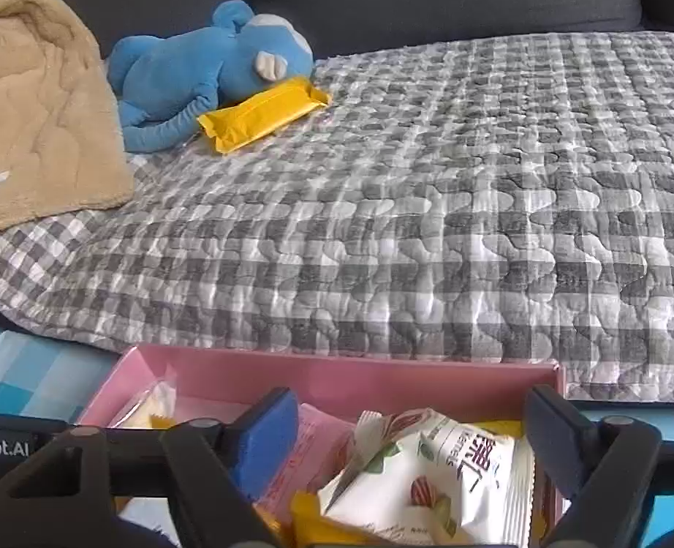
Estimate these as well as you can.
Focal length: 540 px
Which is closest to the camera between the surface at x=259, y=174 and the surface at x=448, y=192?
the surface at x=448, y=192

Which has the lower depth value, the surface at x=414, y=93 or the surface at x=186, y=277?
the surface at x=186, y=277

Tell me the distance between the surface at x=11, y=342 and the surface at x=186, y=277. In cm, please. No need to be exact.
22 cm

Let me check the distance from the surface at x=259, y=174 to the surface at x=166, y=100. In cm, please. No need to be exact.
27 cm

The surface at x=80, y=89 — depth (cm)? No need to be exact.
64 cm

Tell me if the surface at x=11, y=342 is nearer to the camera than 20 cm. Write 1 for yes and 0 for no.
0

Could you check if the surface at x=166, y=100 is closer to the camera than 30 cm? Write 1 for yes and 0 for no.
0

